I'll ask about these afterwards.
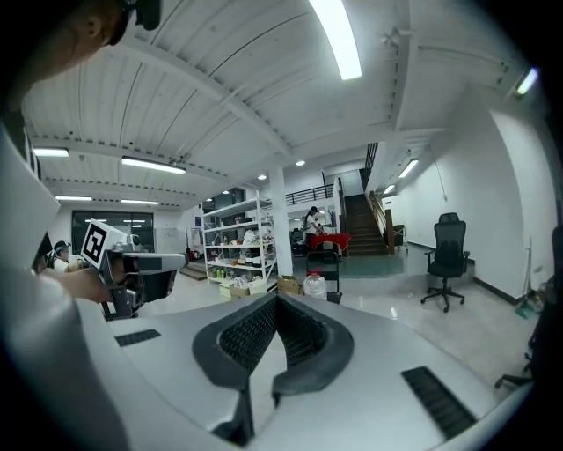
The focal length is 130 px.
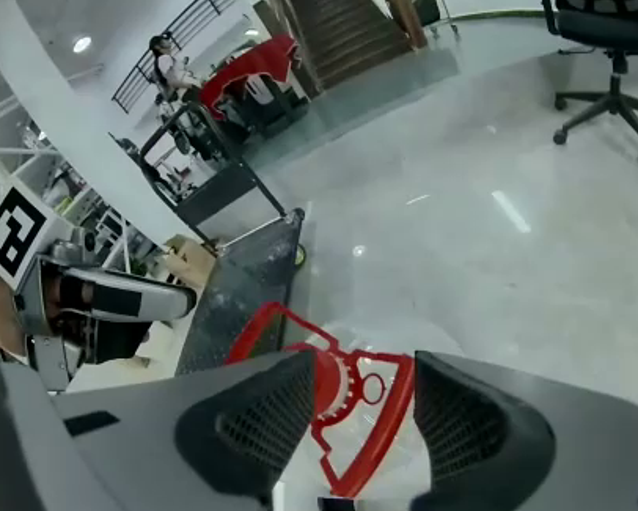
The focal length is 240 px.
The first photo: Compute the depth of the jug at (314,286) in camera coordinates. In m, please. around 1.44 m
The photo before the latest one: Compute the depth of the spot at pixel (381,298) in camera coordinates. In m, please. around 1.63 m
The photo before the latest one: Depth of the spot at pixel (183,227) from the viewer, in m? around 5.29 m
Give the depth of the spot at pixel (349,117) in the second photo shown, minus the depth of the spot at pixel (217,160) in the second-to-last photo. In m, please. -1.27 m
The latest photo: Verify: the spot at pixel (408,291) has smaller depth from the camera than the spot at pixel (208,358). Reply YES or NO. YES
